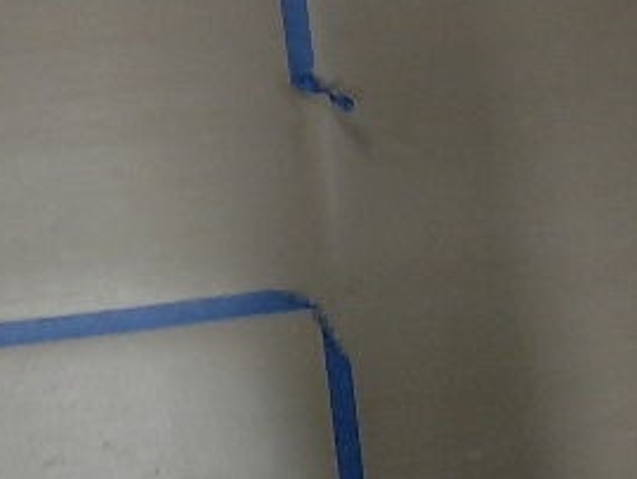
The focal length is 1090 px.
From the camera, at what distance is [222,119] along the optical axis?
428mm

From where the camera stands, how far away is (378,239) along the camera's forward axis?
436mm

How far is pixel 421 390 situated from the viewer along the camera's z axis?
0.445 meters

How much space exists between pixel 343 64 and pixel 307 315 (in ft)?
0.329

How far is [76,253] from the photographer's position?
1.418ft

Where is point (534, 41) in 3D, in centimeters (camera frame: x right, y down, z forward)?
(8.5, -7.8, 42.9)

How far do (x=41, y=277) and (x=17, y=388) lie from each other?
0.151 feet

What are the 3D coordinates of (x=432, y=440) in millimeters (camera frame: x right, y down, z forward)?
(46, 81, 448)

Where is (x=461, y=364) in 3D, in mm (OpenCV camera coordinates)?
(58, 50, 444)

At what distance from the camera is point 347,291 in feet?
1.439

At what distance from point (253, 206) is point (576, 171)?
129 mm

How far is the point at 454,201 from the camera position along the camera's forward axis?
0.435 meters

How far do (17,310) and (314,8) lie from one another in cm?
16.7

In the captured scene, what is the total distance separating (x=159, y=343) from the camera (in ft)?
1.438

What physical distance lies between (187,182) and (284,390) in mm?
92

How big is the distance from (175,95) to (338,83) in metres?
0.064

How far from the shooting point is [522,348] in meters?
0.444

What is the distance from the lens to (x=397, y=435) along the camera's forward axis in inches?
17.59
